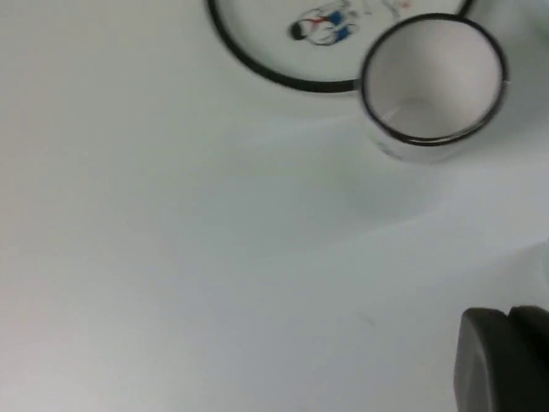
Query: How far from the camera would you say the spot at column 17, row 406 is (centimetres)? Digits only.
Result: 36.1
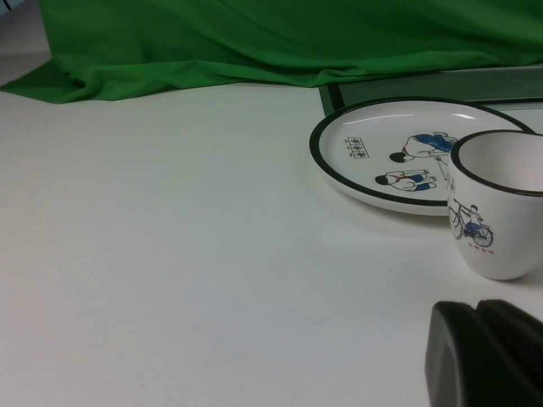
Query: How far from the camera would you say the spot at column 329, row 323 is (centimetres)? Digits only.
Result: 30.1
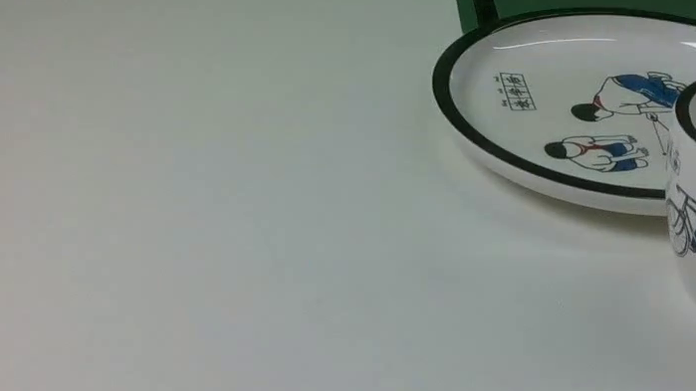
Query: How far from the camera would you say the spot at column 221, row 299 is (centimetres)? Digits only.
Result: 34.2
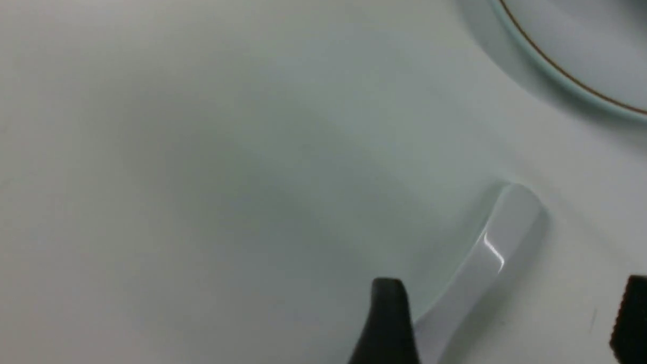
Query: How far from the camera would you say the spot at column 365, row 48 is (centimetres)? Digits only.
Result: 21.6
